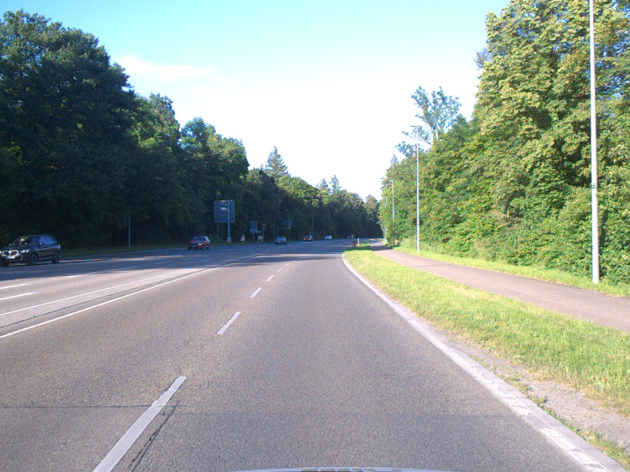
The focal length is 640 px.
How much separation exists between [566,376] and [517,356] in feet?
4.08

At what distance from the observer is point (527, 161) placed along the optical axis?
27.3 metres

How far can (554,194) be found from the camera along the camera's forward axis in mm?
26561

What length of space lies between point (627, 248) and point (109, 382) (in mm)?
15524

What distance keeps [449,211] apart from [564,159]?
50.6 ft

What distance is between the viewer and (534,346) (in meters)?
8.81

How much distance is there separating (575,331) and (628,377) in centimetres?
352

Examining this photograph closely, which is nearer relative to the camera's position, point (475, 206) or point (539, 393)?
point (539, 393)

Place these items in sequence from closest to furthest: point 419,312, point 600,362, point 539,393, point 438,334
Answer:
point 539,393 → point 600,362 → point 438,334 → point 419,312

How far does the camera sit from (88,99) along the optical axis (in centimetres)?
5029

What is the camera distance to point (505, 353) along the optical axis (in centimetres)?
848

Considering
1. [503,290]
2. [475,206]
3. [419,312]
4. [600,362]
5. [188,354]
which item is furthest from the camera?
[475,206]

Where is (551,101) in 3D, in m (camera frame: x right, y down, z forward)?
(10.96, -5.97, 29.41)

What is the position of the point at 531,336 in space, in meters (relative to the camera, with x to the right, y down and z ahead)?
(3.26, 1.45, 9.57)

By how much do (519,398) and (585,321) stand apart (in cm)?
538

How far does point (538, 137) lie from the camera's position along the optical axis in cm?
3049

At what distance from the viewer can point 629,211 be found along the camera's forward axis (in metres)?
15.3

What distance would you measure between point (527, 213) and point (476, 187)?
13.2m

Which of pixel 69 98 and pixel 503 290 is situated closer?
pixel 503 290

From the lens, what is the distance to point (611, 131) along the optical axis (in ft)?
53.8

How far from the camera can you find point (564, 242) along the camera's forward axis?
2274 cm

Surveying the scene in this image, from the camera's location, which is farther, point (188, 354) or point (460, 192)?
point (460, 192)

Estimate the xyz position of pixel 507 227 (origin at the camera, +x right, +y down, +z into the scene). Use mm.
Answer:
(9772, -391, 32267)
